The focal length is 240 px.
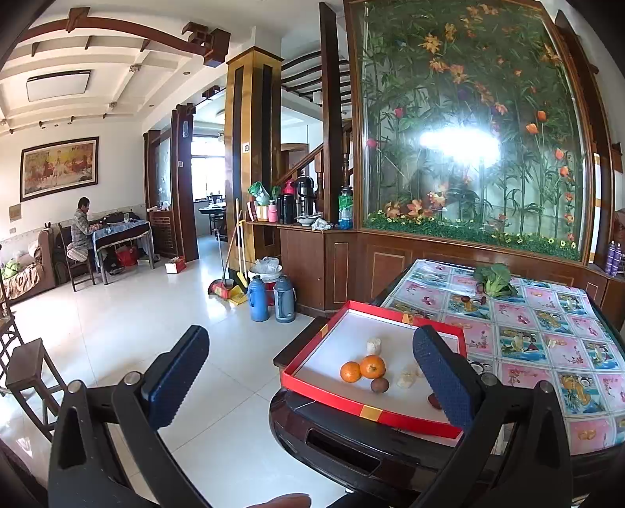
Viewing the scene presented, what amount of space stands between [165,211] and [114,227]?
3.117 ft

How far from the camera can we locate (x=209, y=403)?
1001mm

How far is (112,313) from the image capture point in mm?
1711

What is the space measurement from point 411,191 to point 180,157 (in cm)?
313.6

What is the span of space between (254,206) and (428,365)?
210.1 cm

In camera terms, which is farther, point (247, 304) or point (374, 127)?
point (247, 304)

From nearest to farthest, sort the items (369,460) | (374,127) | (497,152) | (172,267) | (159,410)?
(159,410) < (369,460) < (497,152) < (374,127) < (172,267)

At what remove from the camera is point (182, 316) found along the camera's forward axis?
6.066 ft

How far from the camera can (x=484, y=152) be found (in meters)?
1.16

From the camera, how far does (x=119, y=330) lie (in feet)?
4.87

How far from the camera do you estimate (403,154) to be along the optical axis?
1469 millimetres

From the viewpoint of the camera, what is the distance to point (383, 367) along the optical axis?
30.0 centimetres

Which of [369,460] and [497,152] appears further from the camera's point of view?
[497,152]

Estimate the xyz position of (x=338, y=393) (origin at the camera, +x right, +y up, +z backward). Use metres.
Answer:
(0.037, -0.193, -0.294)

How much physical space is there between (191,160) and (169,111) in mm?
995

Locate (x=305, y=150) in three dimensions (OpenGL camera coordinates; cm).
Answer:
(-15.8, 243.5, -536.1)

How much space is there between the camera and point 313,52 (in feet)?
7.78

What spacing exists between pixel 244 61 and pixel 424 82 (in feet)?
5.66

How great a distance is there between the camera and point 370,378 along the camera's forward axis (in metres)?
0.29

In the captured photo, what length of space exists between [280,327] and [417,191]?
138.8cm

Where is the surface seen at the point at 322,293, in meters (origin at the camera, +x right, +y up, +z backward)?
(0.078, -0.295, -1.800)

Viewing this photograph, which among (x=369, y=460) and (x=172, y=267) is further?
(x=172, y=267)

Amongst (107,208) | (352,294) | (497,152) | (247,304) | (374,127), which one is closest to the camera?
(497,152)
